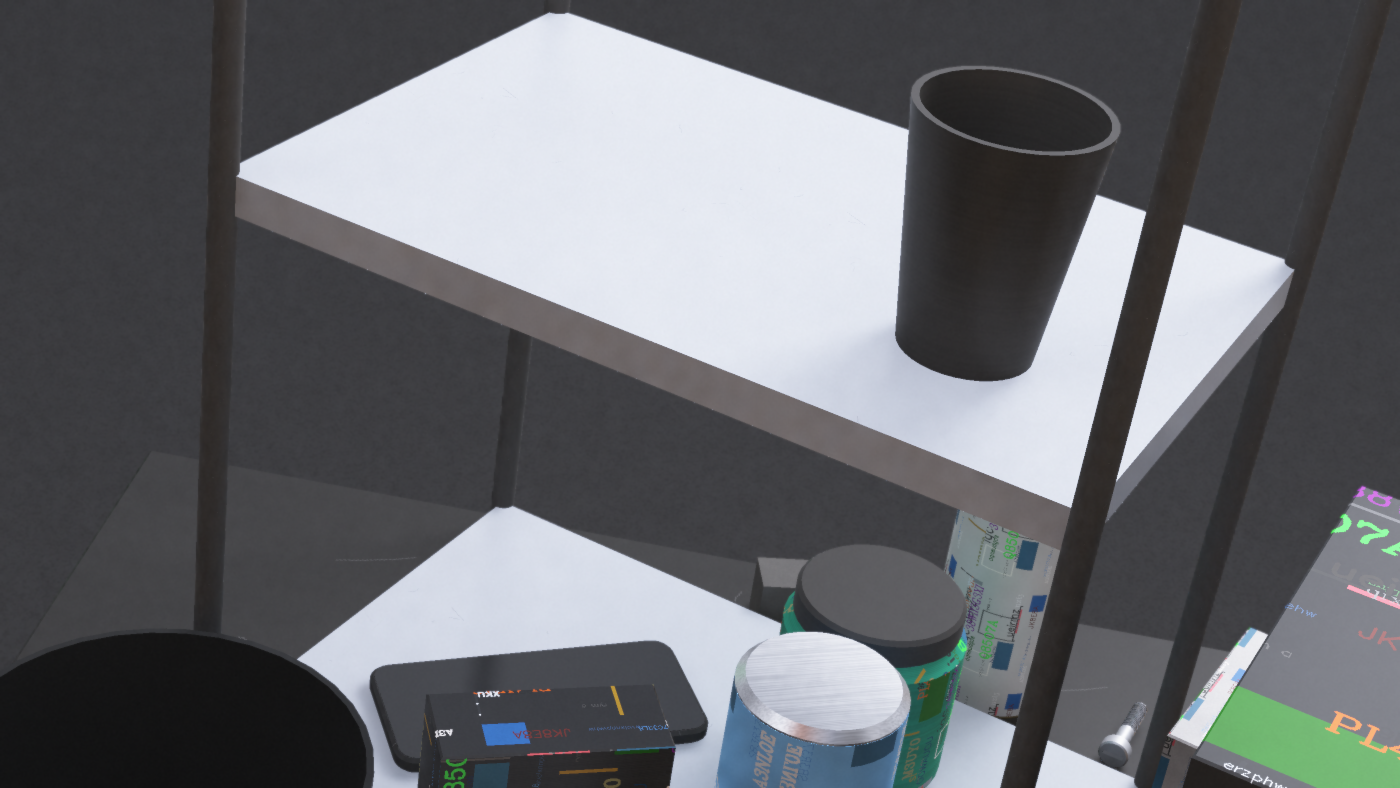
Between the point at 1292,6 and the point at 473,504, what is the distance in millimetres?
2483

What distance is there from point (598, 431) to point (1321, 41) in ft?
6.953

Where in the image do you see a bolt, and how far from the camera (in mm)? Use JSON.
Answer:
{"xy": [1119, 743], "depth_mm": 1164}

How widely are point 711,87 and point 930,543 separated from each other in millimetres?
1780

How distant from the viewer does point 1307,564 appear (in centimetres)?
287.5

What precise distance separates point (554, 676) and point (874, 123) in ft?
0.991

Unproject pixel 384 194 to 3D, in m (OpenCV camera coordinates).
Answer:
(-0.124, -0.078, 0.938)

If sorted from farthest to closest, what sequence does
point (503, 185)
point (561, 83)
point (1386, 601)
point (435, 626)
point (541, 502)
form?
point (541, 502) > point (435, 626) > point (561, 83) > point (503, 185) > point (1386, 601)

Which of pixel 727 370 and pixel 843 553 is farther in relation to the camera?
pixel 843 553

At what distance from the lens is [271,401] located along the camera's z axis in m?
2.880

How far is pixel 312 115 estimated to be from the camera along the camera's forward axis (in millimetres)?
3589

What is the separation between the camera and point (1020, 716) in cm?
84.4

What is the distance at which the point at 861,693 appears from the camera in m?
0.984

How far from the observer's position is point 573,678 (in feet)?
3.718

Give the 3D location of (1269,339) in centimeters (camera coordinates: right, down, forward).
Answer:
(24.1, -2.3, 100.8)

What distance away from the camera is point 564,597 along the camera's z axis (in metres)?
1.203

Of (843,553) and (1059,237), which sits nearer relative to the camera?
(1059,237)

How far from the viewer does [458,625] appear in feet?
3.841
